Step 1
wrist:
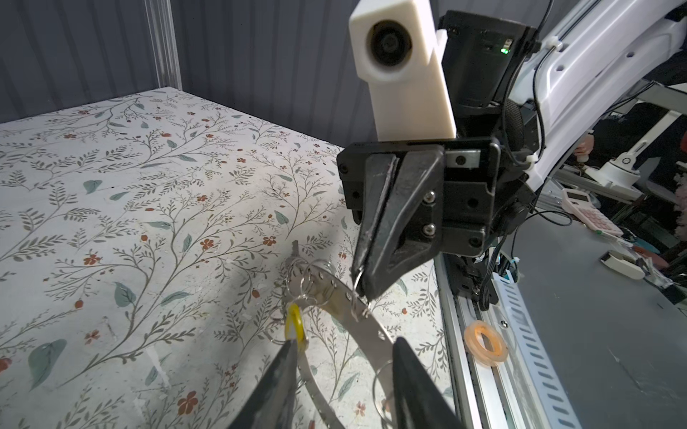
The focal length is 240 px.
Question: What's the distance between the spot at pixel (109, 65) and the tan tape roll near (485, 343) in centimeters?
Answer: 85.1 cm

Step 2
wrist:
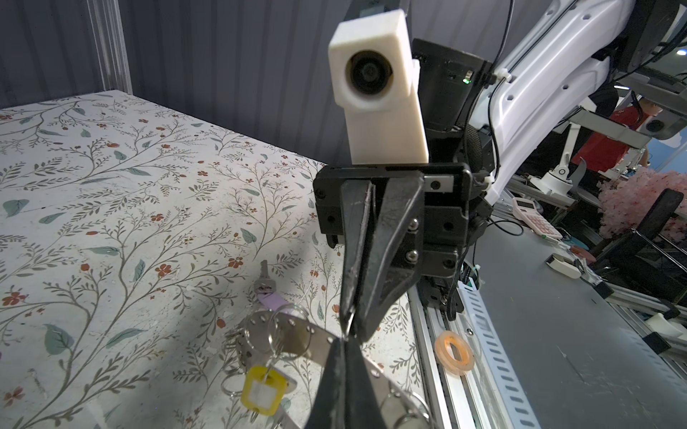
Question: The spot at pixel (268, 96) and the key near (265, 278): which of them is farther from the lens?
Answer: The spot at pixel (268, 96)

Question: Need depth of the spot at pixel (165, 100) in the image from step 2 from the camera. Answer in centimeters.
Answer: 63.1 cm

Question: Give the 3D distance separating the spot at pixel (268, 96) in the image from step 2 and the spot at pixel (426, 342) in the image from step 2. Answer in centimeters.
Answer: 59.9 cm

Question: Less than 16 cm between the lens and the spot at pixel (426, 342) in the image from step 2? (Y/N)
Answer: N

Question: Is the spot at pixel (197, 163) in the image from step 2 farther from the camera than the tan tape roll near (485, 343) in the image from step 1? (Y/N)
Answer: Y

